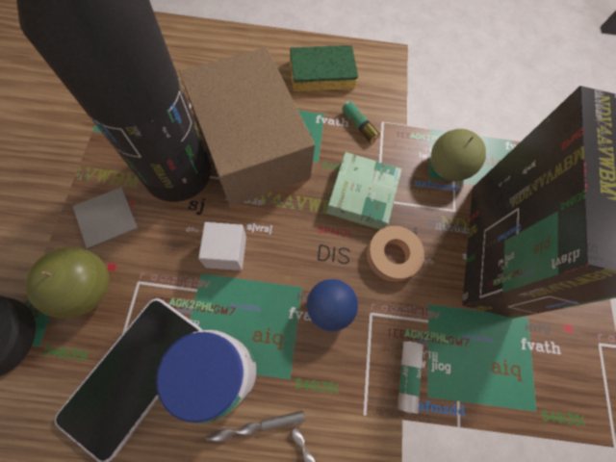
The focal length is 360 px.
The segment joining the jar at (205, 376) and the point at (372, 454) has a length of 20.9 cm.
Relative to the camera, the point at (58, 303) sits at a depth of 35.4 cm.
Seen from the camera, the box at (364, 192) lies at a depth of 45.1 cm.
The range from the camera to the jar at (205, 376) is 28.5 cm.
